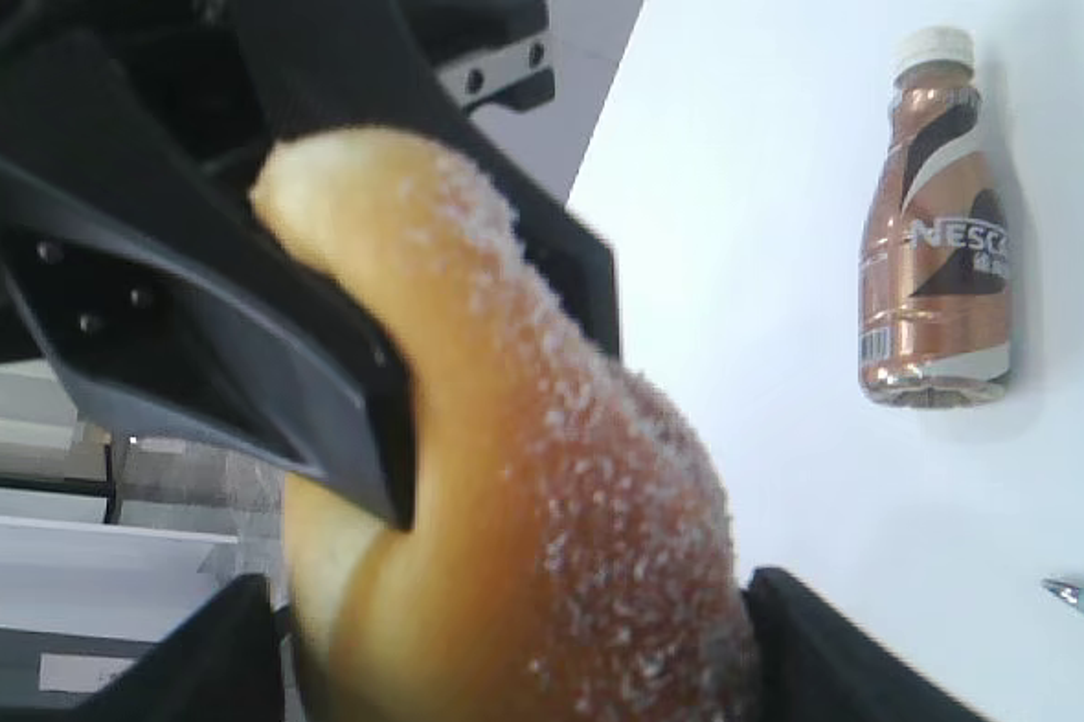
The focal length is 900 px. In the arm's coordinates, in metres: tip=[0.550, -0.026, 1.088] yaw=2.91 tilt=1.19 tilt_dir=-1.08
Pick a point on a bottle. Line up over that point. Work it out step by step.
Bottle: at (936, 293)
Spot straight below the gripper: (500, 596)
Error right in the image ≈ -0.079 m (as if seen from straight overhead; perspective puts the point's pixel right of the landing spot)
Error up in the image ≈ 0.151 m
Image right, in the arm's axes = (cos(yaw), sin(yaw)) = (cos(2.91), sin(2.91)) = (-0.973, 0.230)
Image up, in the arm's axes = (-sin(yaw), cos(yaw)) = (-0.230, -0.973)
Move = error right × image right + error up × image up = -0.079 × (-0.973, 0.230) + 0.151 × (-0.230, -0.973) = (0.042, -0.165) m
Target = tip + move = (0.550, -0.026) + (0.042, -0.165) = (0.592, -0.191) m
Distance to move = √(0.042² + (-0.165)²) = 0.170 m
Already lined up (within 0.02 m)? 0.170 ≥ 0.02, so no
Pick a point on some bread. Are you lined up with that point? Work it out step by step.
Bread: at (528, 665)
Spot straight below the gripper: (500, 596)
Error right in the image ≈ 0.027 m
Error up in the image ≈ -0.011 m
Image right, in the arm's axes = (cos(yaw), sin(yaw)) = (cos(2.91), sin(2.91)) = (-0.973, 0.230)
Image up, in the arm's axes = (-sin(yaw), cos(yaw)) = (-0.230, -0.973)
Move = error right × image right + error up × image up = 0.027 × (-0.973, 0.230) + (-0.011) × (-0.230, -0.973) = (-0.024, 0.017) m
Target = tip + move = (0.550, -0.026) + (-0.024, 0.017) = (0.526, -0.009) m
Distance to move = √((-0.024)² + 0.017²) = 0.029 m
Lined up (within 0.02 m)? 0.029 ≥ 0.02, so no
